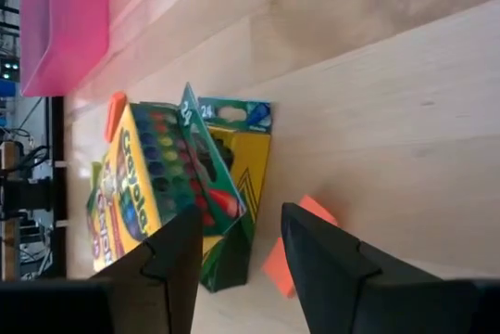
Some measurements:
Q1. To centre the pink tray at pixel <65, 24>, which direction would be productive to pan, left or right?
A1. left

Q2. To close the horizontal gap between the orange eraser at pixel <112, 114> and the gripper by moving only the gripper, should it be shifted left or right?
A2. left

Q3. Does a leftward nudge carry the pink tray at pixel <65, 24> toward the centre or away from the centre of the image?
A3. away from the centre

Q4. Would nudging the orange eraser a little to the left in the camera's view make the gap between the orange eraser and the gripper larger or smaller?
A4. larger

